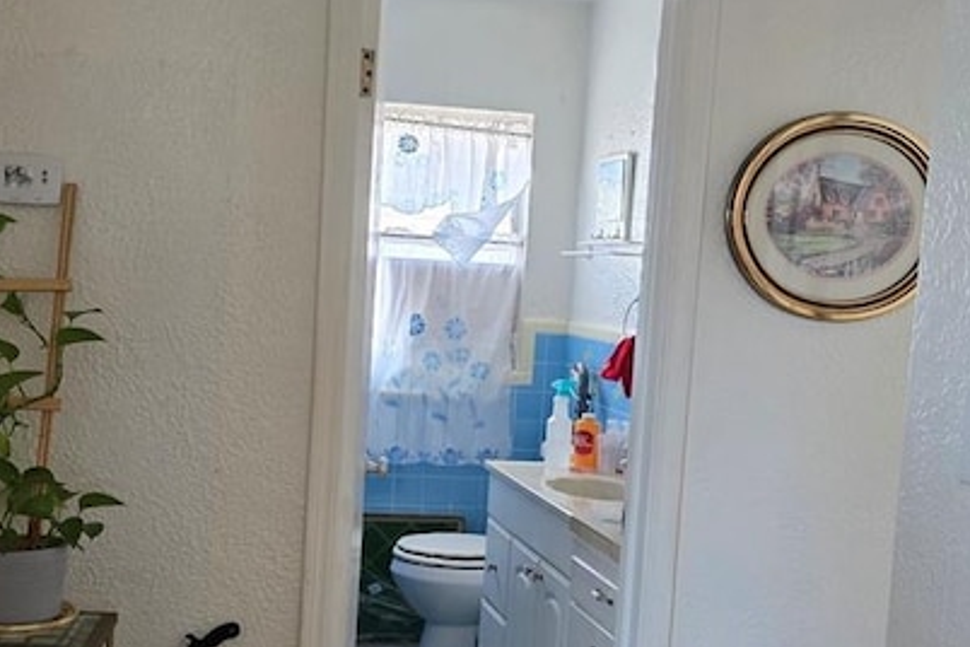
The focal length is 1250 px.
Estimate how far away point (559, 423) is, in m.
4.484
